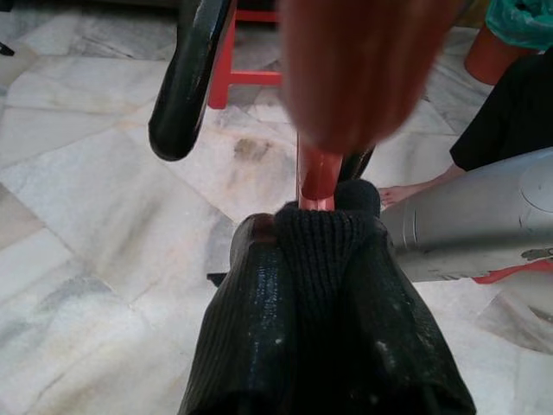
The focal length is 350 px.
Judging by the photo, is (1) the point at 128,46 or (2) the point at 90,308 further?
(1) the point at 128,46

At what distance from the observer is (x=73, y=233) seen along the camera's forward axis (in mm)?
859

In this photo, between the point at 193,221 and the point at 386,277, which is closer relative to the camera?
the point at 386,277

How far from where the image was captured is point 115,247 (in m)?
0.85

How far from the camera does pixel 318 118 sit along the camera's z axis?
0.08 meters

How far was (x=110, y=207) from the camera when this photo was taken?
2.961 ft

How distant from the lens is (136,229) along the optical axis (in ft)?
2.89

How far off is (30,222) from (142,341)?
42.3cm

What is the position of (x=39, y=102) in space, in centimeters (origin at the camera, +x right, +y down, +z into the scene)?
(-73.3, -31.8, 103.8)

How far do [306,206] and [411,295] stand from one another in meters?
0.03

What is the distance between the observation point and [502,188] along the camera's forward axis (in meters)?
0.27

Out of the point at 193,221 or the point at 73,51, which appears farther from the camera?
the point at 73,51

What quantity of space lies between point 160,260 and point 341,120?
0.85 meters

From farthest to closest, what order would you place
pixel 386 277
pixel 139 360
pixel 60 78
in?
pixel 60 78, pixel 139 360, pixel 386 277

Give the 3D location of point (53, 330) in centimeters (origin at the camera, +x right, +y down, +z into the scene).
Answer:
(-49.9, 26.8, 75.1)

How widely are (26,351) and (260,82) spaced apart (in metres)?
0.91

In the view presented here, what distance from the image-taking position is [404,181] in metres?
1.11

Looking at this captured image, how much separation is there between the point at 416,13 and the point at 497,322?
1.07 meters

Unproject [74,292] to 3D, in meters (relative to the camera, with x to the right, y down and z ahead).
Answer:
(-0.477, 0.195, 0.793)

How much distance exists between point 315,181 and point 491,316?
105.0 centimetres

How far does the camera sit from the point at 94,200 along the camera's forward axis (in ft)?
2.98

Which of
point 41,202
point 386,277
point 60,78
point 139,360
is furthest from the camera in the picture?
point 60,78

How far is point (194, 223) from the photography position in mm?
906
